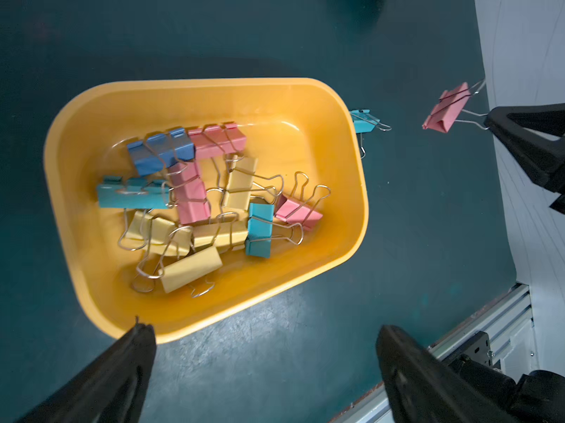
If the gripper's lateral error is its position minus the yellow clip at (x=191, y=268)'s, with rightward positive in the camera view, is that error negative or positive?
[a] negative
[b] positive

b

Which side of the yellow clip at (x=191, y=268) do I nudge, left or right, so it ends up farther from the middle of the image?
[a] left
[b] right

b

